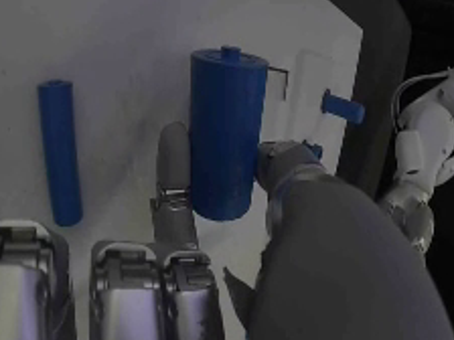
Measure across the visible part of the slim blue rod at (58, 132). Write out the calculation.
Actual size: about 5.0 cm
Endpoints: (54, 82), (66, 225)
Size in the image = sqrt((66 - 54)^2 + (225 - 82)^2) = 144 px
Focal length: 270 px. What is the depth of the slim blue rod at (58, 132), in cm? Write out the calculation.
Distance from the camera = focal length * actual size / size in the image = 270 * 5.0 / 144 = 9.4 cm
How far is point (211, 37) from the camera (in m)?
0.153
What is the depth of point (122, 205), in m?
0.145
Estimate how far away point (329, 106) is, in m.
0.260
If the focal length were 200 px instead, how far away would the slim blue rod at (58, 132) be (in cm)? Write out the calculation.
Distance from the camera = focal length * actual size / size in the image = 200 * 5.0 / 144 = 6.9 cm
